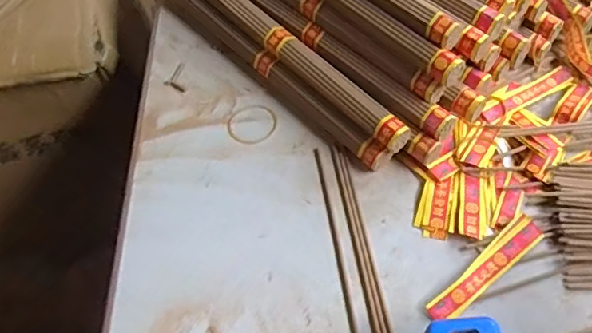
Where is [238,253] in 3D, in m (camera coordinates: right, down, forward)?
(-0.043, 0.070, 0.443)

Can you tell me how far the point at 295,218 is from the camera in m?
0.454

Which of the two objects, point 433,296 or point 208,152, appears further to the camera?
point 208,152

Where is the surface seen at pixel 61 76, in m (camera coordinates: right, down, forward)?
(-0.238, -0.095, 0.618)

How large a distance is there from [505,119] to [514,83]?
5.2 cm

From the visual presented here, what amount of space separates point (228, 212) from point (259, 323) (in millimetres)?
97

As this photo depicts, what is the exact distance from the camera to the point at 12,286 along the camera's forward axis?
95.0 centimetres

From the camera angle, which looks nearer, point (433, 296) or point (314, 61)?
point (433, 296)

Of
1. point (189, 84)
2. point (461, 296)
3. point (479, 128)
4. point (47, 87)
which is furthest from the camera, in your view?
point (47, 87)

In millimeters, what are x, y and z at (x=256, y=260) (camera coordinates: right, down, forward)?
(-29, 76, 439)

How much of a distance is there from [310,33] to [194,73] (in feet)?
0.411

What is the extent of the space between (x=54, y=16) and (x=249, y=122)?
0.301m

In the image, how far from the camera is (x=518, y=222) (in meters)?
0.422

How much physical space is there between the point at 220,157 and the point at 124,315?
0.491ft

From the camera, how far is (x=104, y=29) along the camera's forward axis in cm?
66.0

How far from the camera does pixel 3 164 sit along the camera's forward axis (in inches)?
28.57

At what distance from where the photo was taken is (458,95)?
0.452 m

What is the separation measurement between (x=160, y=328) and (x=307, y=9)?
0.304 m

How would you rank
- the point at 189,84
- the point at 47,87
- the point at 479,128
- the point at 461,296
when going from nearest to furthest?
1. the point at 461,296
2. the point at 479,128
3. the point at 189,84
4. the point at 47,87

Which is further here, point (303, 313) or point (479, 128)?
point (479, 128)

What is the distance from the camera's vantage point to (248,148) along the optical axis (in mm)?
503

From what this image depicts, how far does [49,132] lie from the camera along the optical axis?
693mm

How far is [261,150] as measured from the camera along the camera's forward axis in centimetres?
49.8
